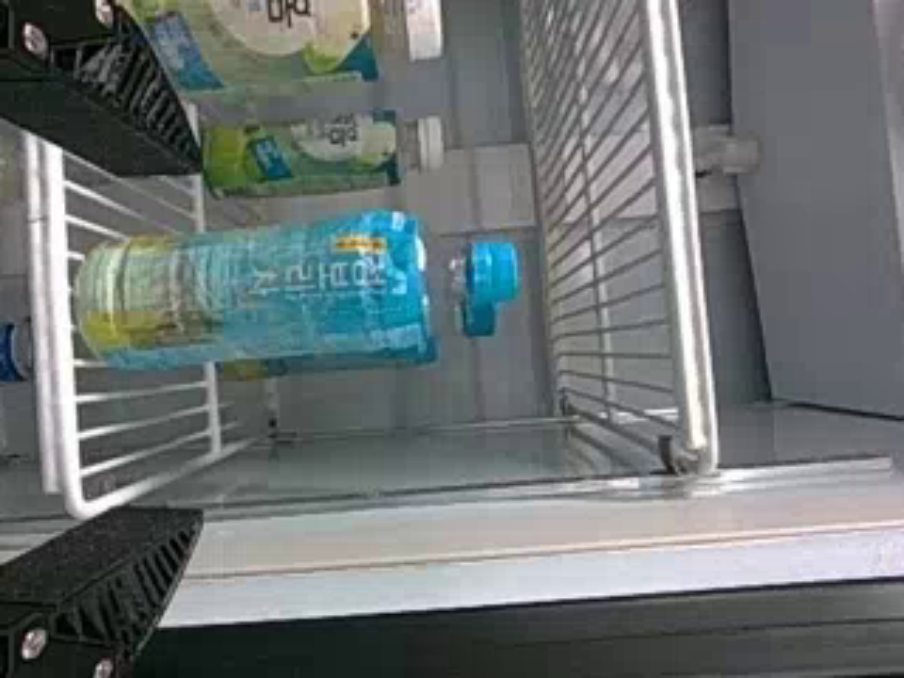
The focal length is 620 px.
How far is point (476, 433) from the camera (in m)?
0.551
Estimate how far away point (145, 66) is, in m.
0.151
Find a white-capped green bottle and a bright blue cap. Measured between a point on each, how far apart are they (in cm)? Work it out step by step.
White-capped green bottle: at (351, 151), depth ≈ 43.9 cm
Bright blue cap: at (492, 255), depth ≈ 29.3 cm
Difference across the image ≈ 12.7 cm
Depth difference = 43.9 − 29.3 = 14.6 cm
Straight-line distance = √(difference across the image² + depth difference²) = √(12.7² + 14.6²) = 19.4 cm
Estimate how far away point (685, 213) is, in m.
0.270
